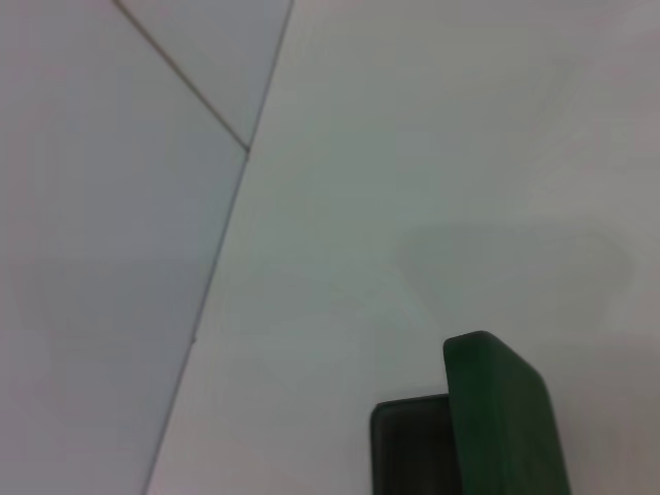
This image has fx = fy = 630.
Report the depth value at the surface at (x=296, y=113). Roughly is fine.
I'd say 444 mm.

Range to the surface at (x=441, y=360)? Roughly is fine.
About 306 mm.

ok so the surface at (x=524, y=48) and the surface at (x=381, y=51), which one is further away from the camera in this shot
That would be the surface at (x=381, y=51).

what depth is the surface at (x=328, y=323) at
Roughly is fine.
346 mm, roughly.

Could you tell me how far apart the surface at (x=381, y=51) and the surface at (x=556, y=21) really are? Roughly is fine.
Just about 115 mm.

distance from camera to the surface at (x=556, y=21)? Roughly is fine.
Close to 379 mm.

